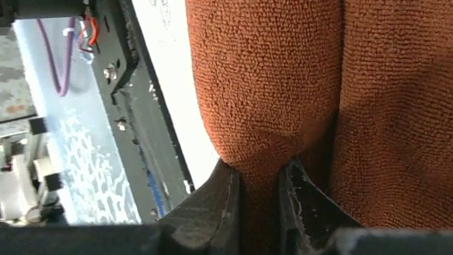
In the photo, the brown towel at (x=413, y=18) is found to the right of the gripper.
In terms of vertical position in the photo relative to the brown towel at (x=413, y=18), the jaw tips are further down.
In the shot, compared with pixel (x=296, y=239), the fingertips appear higher.
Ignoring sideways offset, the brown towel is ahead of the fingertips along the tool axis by 0.5 cm.
